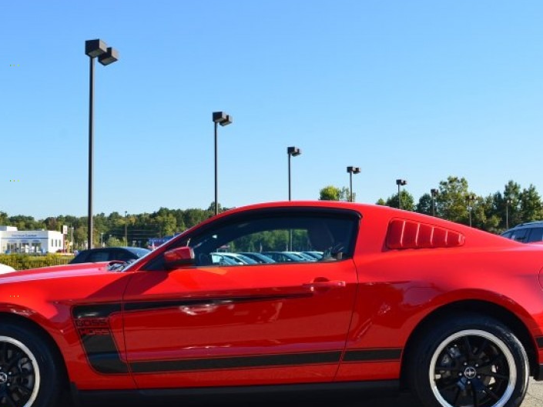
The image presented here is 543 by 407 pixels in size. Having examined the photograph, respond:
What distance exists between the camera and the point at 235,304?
13.1 ft

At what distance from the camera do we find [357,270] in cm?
411

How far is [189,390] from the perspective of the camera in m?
4.02

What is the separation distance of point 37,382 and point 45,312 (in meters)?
0.47

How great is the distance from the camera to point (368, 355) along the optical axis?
4.06 meters

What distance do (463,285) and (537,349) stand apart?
2.25 ft

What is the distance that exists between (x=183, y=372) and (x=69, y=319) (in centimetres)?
83

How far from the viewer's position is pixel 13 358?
4.10 metres

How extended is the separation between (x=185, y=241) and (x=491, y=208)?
66.9 m

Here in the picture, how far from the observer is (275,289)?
4.00 metres

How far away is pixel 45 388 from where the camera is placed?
4.05m

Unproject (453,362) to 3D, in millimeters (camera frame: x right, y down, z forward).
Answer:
(1189, 1045, 4093)

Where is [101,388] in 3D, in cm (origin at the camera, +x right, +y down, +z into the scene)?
(-112, 122, 405)

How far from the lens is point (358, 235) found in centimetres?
426

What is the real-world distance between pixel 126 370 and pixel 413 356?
6.17 ft

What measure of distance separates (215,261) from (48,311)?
116cm

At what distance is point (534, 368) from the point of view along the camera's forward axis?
4222mm

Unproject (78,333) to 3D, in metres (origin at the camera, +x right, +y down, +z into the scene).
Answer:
(-1.27, 0.86, 4.04)
